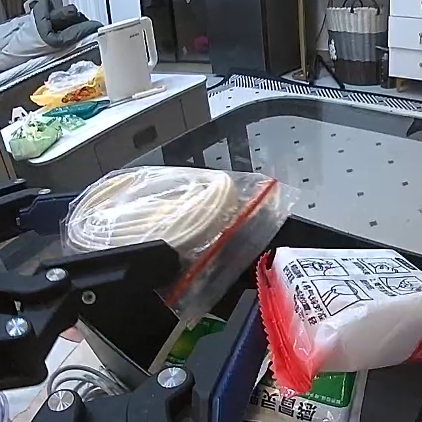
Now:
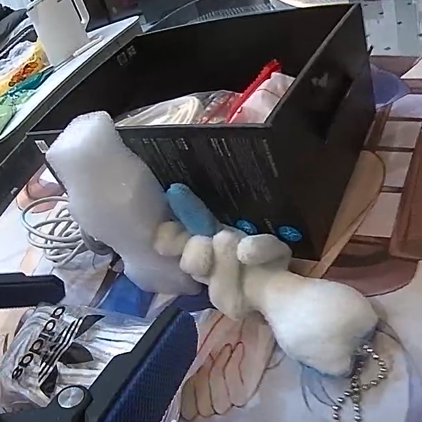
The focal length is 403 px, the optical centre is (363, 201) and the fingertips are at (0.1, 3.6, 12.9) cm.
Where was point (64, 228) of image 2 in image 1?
[86, 389]
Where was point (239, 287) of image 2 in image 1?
out of view
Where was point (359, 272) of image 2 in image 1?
out of view
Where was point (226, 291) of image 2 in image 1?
out of view
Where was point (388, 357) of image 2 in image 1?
out of view
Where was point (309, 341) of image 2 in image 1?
out of view
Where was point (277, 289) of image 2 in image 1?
out of view
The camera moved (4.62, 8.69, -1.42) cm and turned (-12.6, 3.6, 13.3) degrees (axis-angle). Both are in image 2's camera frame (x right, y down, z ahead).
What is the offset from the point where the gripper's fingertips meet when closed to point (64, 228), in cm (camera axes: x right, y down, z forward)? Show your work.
Match in image 1: (86, 389)
Lens distortion: too large to triangulate
Estimated depth ≈ 19.9 cm
Right of the camera ≈ -18.6 cm
Down from the camera ≈ 1.7 cm
Offset = (right, down, depth) - fingertips = (-18.6, 1.7, 19.9) - (0.1, 3.6, 12.9) = (-18.7, -1.9, 7.0) cm
Between the fingers? no
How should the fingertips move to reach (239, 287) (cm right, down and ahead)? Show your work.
Match in image 1: out of view, so can't triangulate
Estimated depth ≈ 13.3 cm
Right of the camera ≈ -4.3 cm
Down from the camera ≈ 3.0 cm
Offset = (right, down, depth) - fingertips = (-4.3, 3.0, 13.3) - (0.1, 3.6, 12.9) = (-4.4, -0.6, 0.4) cm
Between the fingers? maybe
